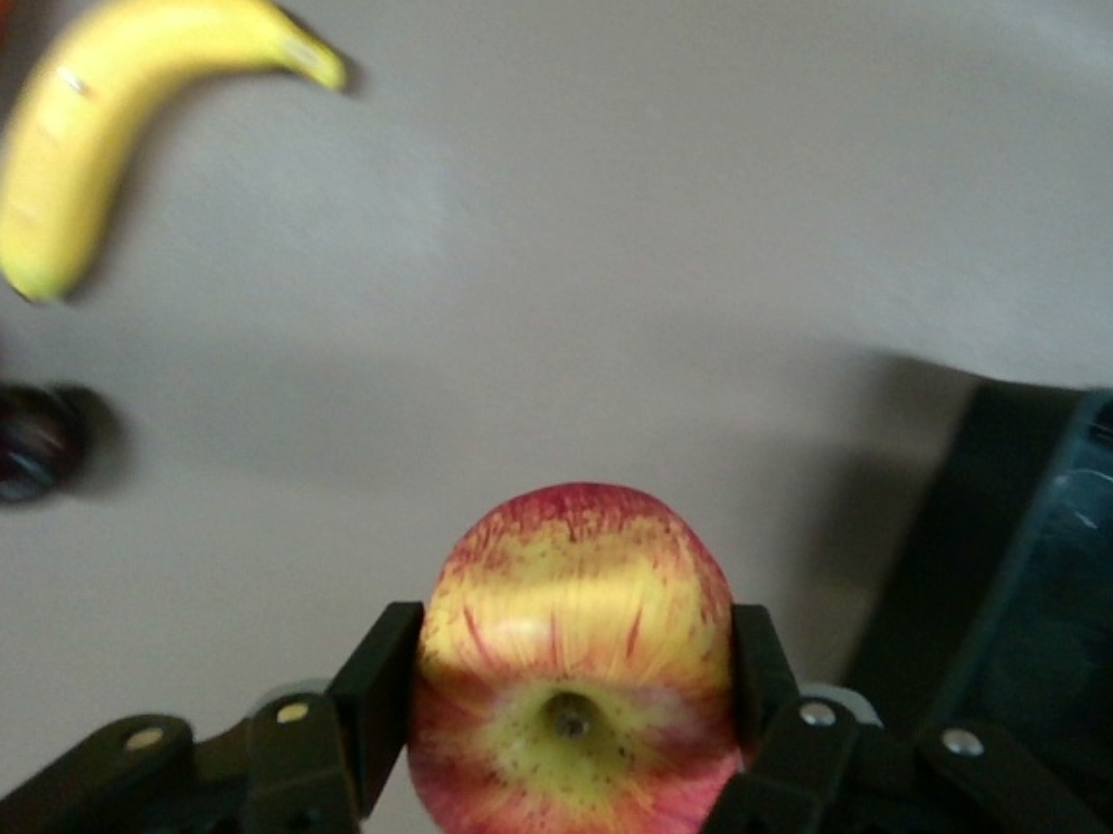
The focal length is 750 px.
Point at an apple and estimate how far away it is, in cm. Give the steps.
Location: (570, 698)
Edge pixels: (416, 658), (730, 658)
Size in the image = 730 − 416 = 314 px
Physical size ≈ 5.9 cm
Distance = focal length × physical size ÷ size in the image = 750 × 5.9 ÷ 314 = 14.1 cm
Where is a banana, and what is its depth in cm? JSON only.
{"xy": [168, 33], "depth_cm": 32.8}
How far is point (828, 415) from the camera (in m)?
0.392
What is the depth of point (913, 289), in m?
0.383
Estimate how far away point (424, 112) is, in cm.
36.7
